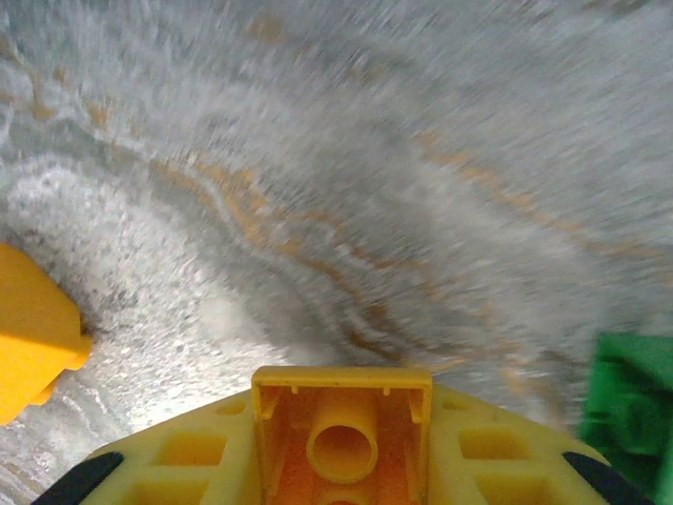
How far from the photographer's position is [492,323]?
0.353ft

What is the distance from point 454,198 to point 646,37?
5.5cm

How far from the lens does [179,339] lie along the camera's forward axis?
0.114 metres

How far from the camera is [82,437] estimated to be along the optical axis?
0.122 metres

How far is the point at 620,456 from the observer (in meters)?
0.093

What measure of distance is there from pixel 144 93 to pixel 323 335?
0.253 feet

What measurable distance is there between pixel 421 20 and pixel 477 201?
45mm

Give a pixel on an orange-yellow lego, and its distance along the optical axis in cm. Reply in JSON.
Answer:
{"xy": [342, 437], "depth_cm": 8.3}

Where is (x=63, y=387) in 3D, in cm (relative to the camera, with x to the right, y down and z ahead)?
(-8.0, 3.9, 11.9)

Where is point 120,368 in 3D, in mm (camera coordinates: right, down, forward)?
(-62, 33, 117)

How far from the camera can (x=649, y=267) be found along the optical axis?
0.336ft

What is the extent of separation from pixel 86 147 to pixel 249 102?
45 millimetres

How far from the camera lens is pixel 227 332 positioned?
0.369ft

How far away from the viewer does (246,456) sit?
64 mm

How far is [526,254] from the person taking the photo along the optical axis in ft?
0.340
